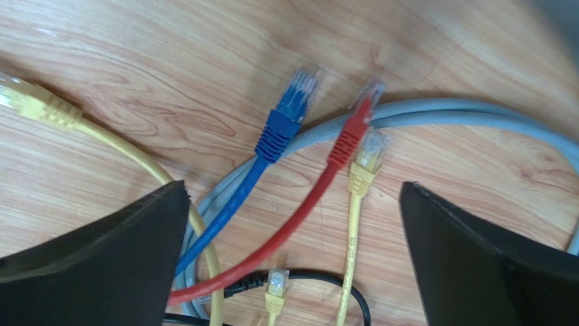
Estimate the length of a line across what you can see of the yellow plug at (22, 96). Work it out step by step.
True size ≈ 1.4 cm
Endpoints: (17, 111), (28, 82)
Size in the image = √((28 − 17)² + (111 − 82)²) = 31 px
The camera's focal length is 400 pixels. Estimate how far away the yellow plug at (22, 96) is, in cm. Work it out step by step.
Distance = focal length × true size ÷ size in the image = 400 × 1.4 ÷ 31 = 18.1 cm
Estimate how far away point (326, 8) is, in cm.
16.2
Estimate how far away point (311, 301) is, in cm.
28.9
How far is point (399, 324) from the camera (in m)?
0.316
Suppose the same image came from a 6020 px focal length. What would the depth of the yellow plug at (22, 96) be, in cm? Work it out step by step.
Distance = focal length × true size ÷ size in the image = 6020 × 1.4 ÷ 31 = 271.9 cm
